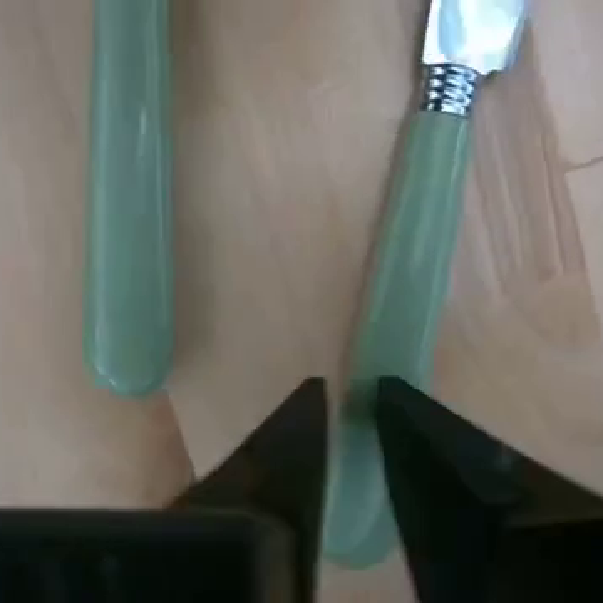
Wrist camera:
[request] The green handle at 406,252 is the target. How far do I shift sideways and vertically to align? No need to be exact.
[reply] right by 7 millimeters, up by 32 millimeters
